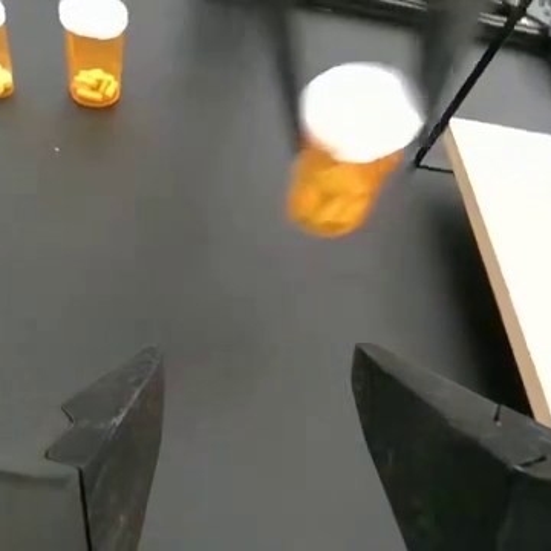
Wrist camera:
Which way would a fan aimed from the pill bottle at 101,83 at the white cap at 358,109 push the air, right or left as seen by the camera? Right.
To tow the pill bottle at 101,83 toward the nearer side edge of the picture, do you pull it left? Yes.
